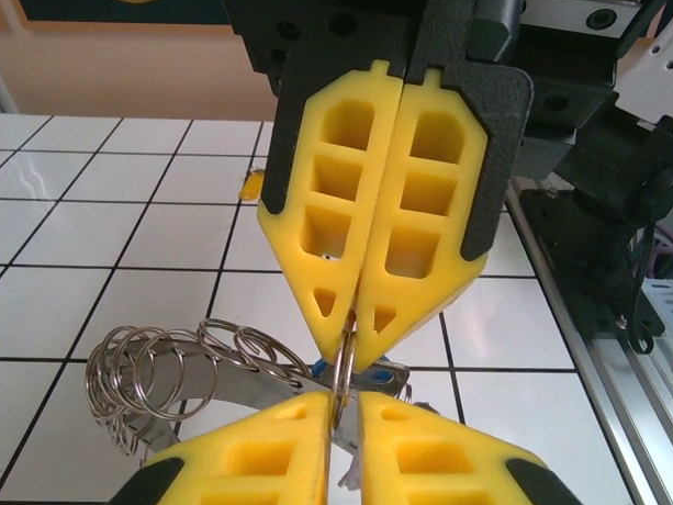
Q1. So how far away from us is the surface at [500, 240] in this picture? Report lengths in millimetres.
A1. 446mm.

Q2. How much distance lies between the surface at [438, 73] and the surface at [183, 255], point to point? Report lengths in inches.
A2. 14.7in.

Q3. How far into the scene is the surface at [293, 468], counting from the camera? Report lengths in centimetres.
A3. 6.3cm.

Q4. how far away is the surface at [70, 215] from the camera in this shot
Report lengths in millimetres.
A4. 461mm.

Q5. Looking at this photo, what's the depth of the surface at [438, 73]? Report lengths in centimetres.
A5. 9.0cm.

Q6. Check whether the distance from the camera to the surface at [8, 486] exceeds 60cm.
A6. No.

